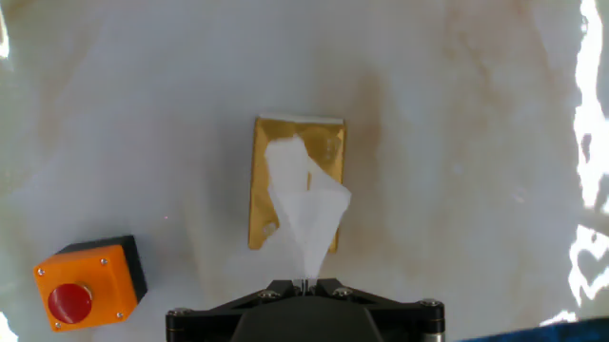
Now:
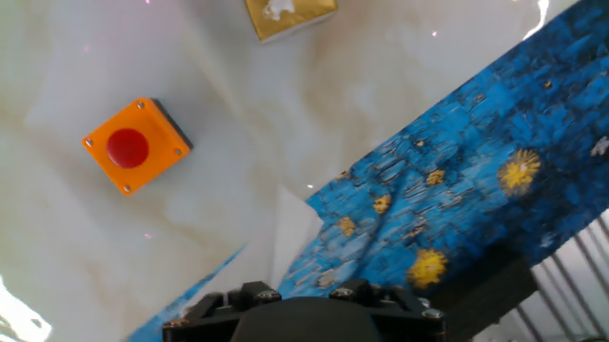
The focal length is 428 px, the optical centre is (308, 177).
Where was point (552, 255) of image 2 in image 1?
out of view
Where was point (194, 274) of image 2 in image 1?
out of view
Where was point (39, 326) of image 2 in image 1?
out of view
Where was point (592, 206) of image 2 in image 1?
out of view
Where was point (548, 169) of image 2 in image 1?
out of view
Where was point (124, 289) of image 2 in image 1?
out of view
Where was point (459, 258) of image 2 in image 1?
out of view
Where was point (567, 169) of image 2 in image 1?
out of view
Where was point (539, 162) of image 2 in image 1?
out of view
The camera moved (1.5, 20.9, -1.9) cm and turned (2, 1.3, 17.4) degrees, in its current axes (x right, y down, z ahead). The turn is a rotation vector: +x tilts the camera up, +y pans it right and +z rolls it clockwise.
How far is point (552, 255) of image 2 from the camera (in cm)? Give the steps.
Same point in image 1: out of view, so can't triangulate
Depth ≈ 58.3 cm
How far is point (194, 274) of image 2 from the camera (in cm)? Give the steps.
Same point in image 1: out of view, so can't triangulate
Depth ≈ 54.0 cm
